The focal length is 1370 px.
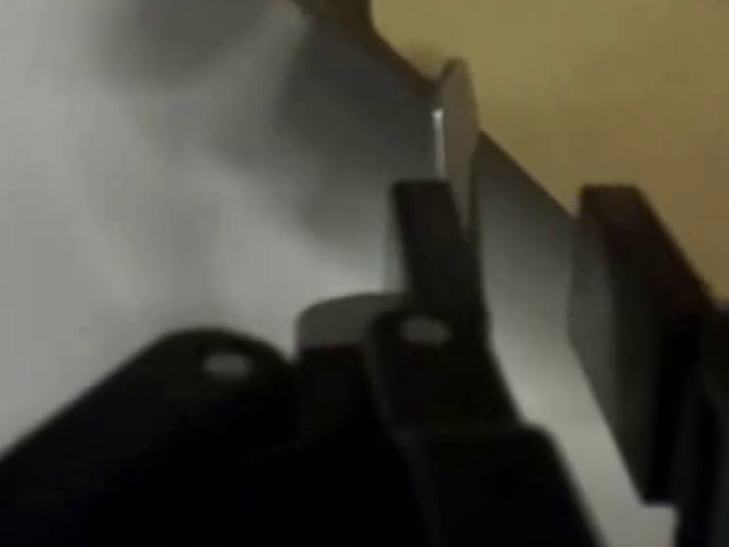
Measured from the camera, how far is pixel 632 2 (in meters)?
0.20

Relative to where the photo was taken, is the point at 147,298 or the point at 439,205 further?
the point at 147,298

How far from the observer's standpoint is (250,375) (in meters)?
0.12

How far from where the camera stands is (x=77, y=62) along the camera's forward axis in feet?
0.77

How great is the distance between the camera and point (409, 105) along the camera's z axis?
25.7 cm

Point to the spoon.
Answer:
[456,120]

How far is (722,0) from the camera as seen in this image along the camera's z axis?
8.14 inches

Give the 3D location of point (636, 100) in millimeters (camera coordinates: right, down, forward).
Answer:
(40, -26, 204)

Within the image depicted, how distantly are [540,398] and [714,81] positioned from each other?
7.3cm

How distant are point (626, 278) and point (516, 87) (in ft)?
0.17

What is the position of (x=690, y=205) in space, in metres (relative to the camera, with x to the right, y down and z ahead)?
(0.049, -0.011, 0.211)

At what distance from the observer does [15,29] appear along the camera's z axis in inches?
9.10

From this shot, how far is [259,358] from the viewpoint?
12.3cm

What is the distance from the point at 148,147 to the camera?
0.24m

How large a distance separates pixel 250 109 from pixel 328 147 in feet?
0.05

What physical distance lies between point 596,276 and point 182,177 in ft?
0.32
